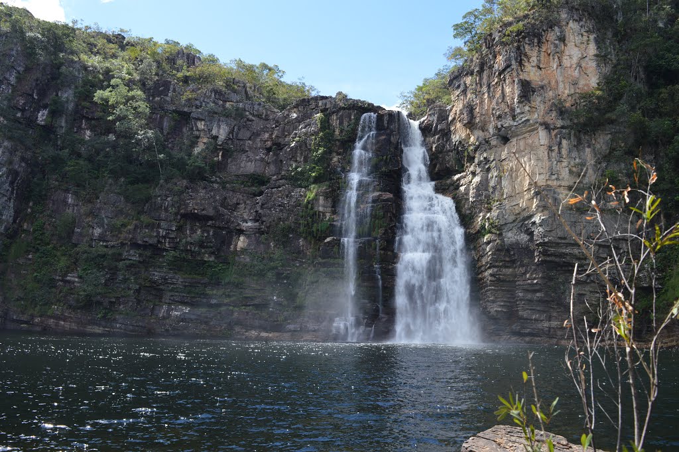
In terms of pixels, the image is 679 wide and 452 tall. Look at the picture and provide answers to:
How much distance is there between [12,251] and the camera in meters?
36.8

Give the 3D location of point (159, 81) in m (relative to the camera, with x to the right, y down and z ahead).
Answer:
(-17.97, -14.43, 45.84)

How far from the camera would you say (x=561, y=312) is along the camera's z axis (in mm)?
30125

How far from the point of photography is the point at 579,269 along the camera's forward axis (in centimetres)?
2922

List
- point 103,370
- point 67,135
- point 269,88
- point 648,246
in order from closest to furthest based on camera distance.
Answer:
point 648,246 < point 103,370 < point 67,135 < point 269,88

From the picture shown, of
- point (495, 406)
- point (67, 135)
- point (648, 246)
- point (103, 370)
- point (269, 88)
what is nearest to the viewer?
point (648, 246)

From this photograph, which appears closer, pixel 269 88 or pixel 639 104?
pixel 639 104

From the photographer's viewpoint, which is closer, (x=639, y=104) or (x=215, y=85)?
(x=639, y=104)

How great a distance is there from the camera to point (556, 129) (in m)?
32.5

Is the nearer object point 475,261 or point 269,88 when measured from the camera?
point 475,261

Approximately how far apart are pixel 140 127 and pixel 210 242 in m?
13.0

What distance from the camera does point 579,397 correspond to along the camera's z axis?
1330 centimetres

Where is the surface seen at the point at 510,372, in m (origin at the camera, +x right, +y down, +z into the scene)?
(6.50, 5.53, 17.42)

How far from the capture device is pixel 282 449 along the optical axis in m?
9.10

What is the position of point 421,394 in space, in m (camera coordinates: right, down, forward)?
(2.45, 5.03, 13.72)

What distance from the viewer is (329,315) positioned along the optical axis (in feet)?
113

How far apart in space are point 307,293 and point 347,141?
15231 millimetres

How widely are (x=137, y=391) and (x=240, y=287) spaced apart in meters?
22.9

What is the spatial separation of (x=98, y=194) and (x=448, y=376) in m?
34.5

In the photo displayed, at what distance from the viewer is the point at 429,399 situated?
43.2 ft

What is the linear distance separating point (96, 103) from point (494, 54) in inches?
1413

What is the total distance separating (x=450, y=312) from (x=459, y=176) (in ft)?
38.8

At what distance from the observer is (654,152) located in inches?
1228
